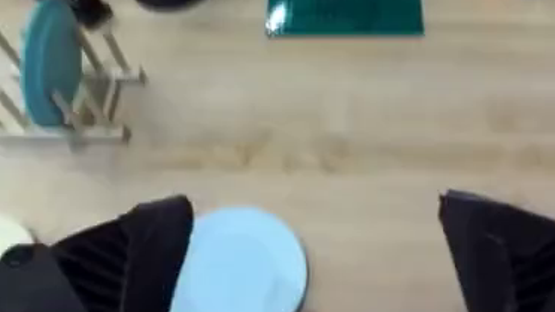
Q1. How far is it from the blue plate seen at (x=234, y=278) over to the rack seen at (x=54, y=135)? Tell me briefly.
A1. I'd say 21.6 cm.

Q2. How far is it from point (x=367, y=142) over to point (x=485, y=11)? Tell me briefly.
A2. I'd say 20.2 cm.

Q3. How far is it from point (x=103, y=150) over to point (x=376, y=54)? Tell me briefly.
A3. I'd say 27.3 cm.

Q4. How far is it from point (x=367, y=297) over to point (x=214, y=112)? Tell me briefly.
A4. I'd say 22.1 cm.

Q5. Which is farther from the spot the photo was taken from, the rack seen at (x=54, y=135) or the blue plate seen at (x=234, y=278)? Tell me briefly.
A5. The more distant is the rack.

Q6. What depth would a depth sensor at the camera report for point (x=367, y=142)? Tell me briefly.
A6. About 48.4 cm.

